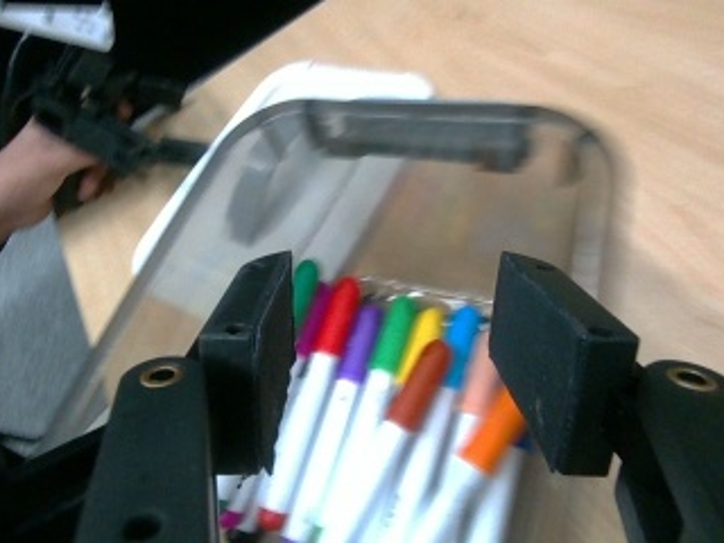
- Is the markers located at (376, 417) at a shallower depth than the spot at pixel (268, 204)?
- yes
